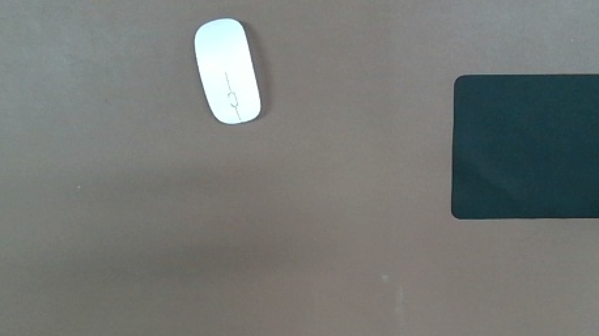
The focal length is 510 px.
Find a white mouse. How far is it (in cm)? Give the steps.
Location: (222, 52)
Opposite edges: (214, 19), (238, 123)
Apparent size = sqrt((238 - 214)^2 + (123 - 19)^2) = 107 px
Real size ≈ 11.4 cm
Depth = focal length * real size / apparent size = 510 * 11.4 / 107 = 54.3 cm
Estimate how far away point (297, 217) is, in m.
0.592
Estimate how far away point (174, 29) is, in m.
0.556
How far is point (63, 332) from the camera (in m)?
0.634
